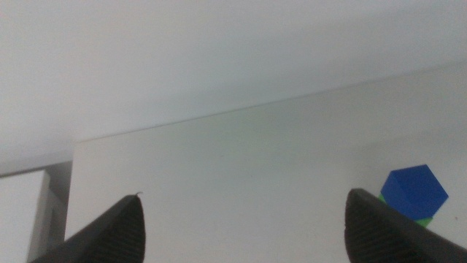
Tell me the sideways offset of the blue cube @ (x=413, y=191) relative to the end effector. Report lengths in cm. Right by 21.5 cm
Would the gripper still be short of the blue cube @ (x=413, y=191) after advancing 30 cm in the direction it points? No
